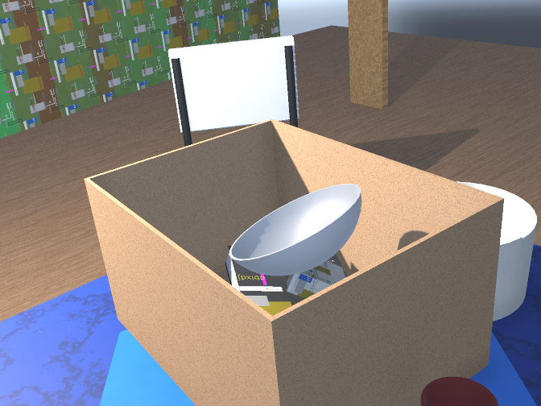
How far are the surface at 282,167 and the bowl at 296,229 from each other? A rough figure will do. 19 cm
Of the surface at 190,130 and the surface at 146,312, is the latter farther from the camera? no
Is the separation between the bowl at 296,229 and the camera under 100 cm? yes
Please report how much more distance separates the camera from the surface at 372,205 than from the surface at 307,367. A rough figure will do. 27 cm
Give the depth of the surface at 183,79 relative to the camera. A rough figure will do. 203 cm
